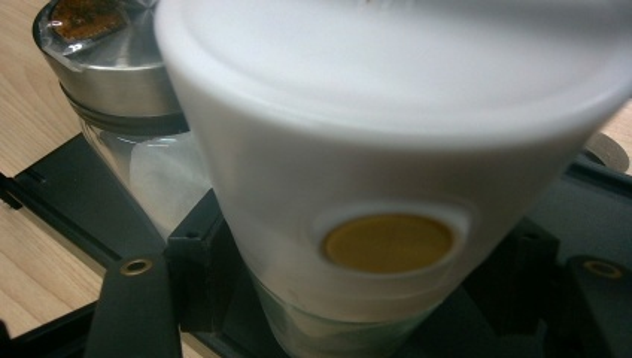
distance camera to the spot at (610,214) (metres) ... 0.197
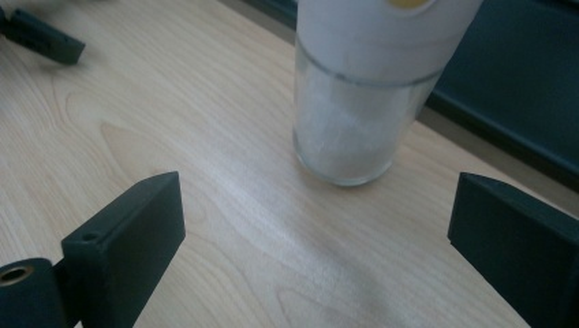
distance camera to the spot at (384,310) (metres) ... 0.113
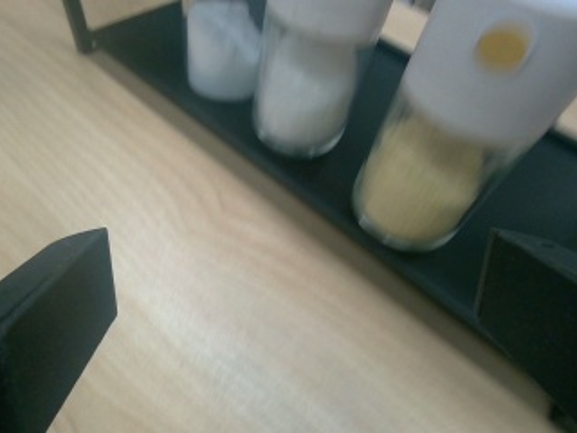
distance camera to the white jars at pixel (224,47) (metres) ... 0.238
